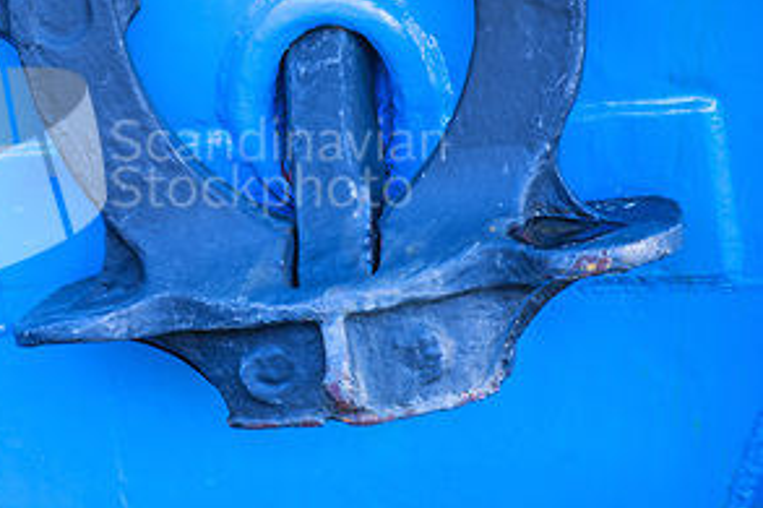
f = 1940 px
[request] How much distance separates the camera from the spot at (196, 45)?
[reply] ~2.23m
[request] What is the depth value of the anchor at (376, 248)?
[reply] ~2.16m
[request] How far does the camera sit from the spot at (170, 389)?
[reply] ~2.32m
